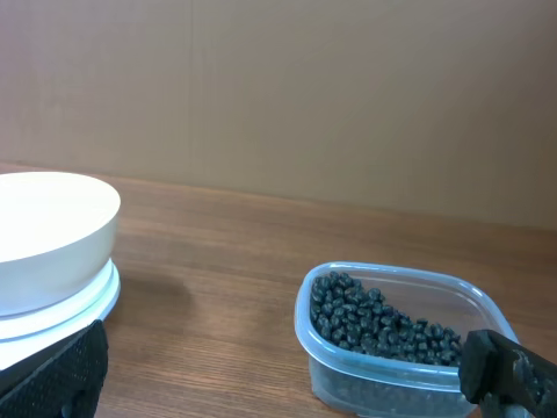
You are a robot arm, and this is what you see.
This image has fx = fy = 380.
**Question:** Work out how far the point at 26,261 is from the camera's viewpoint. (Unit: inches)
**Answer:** 10.3 in

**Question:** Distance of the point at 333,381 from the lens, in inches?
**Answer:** 10.5 in

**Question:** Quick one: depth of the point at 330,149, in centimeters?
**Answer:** 60.0 cm

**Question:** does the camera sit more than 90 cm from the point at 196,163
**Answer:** No

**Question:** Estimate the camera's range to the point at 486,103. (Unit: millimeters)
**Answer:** 542 mm

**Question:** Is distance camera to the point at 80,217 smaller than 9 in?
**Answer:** No

